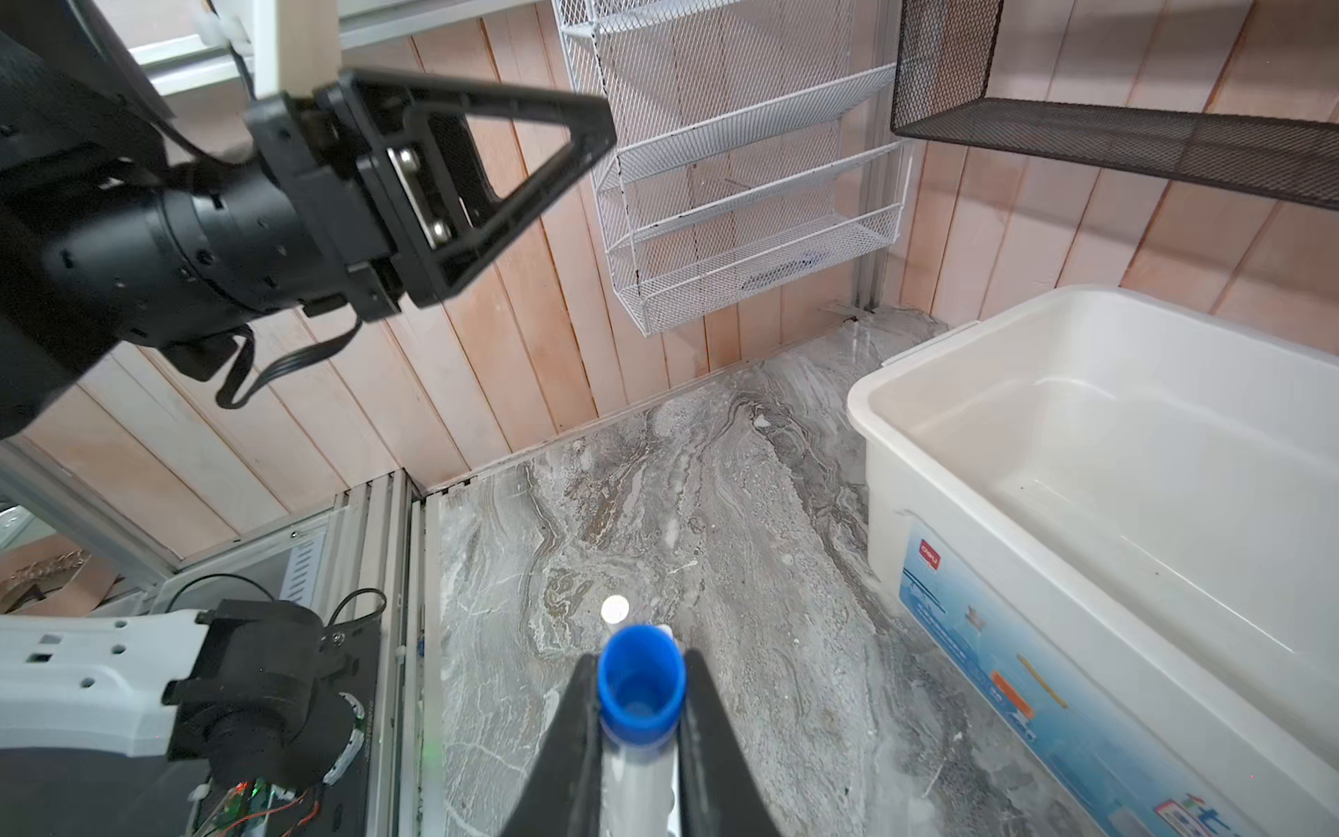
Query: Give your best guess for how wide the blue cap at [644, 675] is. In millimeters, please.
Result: 15 mm.
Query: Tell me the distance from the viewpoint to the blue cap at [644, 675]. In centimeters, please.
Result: 8.0 cm.
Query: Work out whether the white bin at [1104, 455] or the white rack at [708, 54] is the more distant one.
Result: The white rack.
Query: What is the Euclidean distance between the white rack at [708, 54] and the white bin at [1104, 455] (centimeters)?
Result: 50.8 cm.
